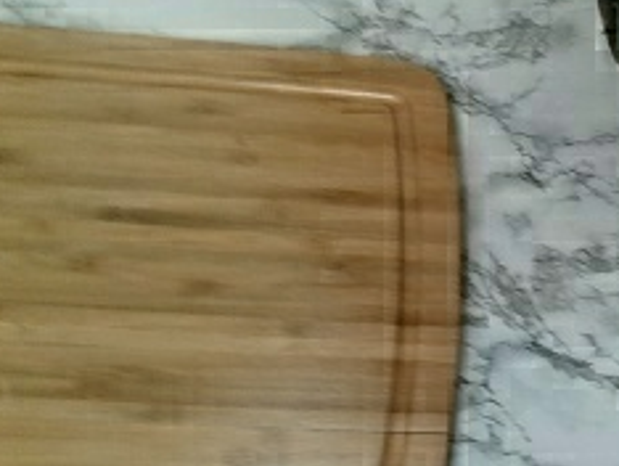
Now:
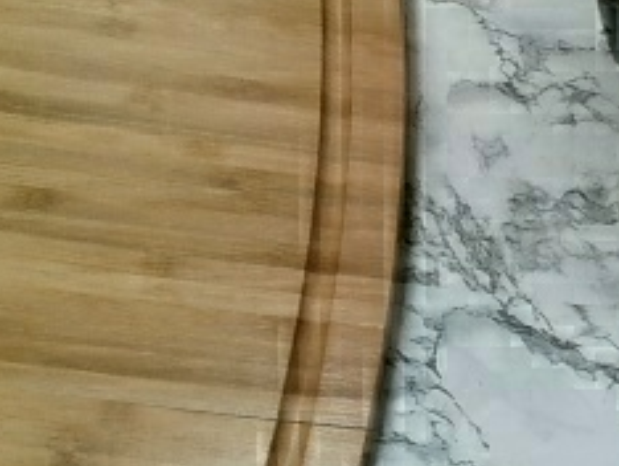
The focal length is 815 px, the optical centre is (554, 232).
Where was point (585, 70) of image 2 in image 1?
[584, 158]
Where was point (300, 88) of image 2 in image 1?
[383, 193]
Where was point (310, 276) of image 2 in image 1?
[400, 329]
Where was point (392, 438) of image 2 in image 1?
[460, 438]
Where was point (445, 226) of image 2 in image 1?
[488, 282]
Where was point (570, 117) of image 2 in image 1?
[574, 195]
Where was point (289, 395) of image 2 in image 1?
[392, 414]
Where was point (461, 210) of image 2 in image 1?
[499, 270]
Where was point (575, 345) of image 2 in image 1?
[588, 363]
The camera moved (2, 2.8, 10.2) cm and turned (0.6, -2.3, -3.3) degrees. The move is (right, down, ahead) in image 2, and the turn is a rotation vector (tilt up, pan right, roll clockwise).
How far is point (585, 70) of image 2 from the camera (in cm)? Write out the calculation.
Match in image 1: (584, 158)
Lens distortion: small
Corrected for the turn = (584, 158) rotated by (-0.6, 2.3, 3.3) degrees = (621, 169)
Parallax in y = 169 - 70 = 99 px
Pixels from centre = 169 - 232 = -63 px
Depth = (focal length * move down - pixels from centre * move ahead) / parallax = (815 * 2.8 - (-63) * 10.2) / 99 = (2282 - (-642.6)) / 99 = 2924.6 / 99 = 29.5 cm
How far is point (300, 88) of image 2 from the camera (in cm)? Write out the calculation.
Match in image 1: (383, 193)
Lens distortion: small
Corrected for the turn = (383, 193) rotated by (-0.6, 2.3, 3.3) degrees = (419, 193)
Parallax in x = 419 - 300 = 119 px
Pixels from centre = 419 - 554 = -135 px
Depth = (focal length * move right - pixels from centre * move ahead) / parallax = (815 * 2 - (-135) * 10.2) / 119 = (1630 - (-1377)) / 119 = 3007 / 119 = 25.3 cm
